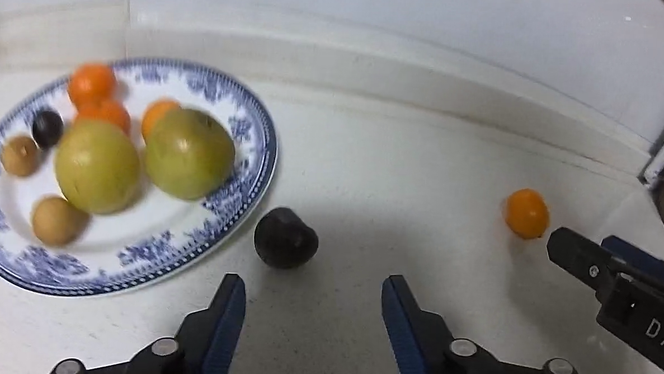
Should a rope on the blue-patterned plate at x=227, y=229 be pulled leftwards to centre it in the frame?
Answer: no
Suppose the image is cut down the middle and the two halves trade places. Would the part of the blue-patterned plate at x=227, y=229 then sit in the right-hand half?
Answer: yes
